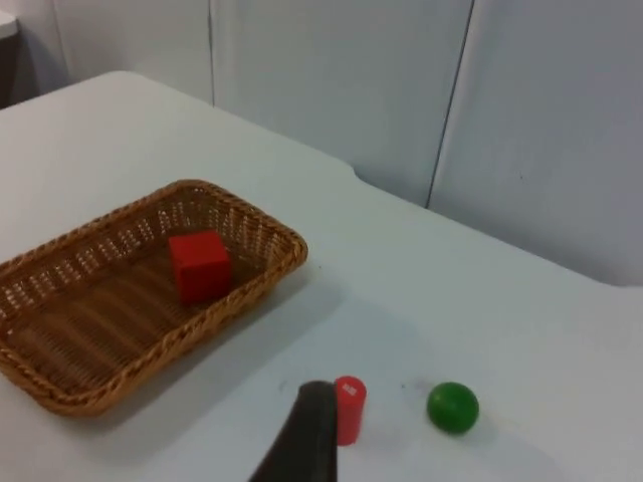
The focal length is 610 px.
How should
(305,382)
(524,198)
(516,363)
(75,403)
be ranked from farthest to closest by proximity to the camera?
(524,198) > (516,363) > (305,382) > (75,403)

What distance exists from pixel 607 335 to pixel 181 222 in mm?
482

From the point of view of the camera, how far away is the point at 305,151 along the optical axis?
0.913 meters

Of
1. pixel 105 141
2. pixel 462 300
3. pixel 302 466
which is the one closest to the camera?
pixel 302 466

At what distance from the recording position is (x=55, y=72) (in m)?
1.218

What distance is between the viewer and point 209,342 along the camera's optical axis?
59.7cm

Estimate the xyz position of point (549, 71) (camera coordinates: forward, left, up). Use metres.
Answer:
(0.665, -0.246, 0.201)

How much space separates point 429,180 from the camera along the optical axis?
2.709 ft

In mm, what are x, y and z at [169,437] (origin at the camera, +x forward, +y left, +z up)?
(512, 125, -149)

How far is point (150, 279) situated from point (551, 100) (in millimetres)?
476

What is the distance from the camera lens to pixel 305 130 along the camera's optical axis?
0.911 m

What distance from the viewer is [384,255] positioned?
73.0 cm

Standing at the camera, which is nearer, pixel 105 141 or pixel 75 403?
pixel 75 403

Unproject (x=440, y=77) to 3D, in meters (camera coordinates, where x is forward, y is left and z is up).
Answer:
(0.741, -0.145, 0.217)

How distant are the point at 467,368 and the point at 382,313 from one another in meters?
0.104

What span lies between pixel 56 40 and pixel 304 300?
2.744 feet

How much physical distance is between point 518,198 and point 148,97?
61.1 cm

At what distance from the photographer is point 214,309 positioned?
1.803 feet

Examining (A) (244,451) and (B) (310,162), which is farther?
(B) (310,162)

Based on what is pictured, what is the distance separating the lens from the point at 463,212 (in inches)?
32.26

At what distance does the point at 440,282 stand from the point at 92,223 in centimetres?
38.1

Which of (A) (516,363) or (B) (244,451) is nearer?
(B) (244,451)

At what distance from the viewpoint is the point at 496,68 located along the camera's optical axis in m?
0.696
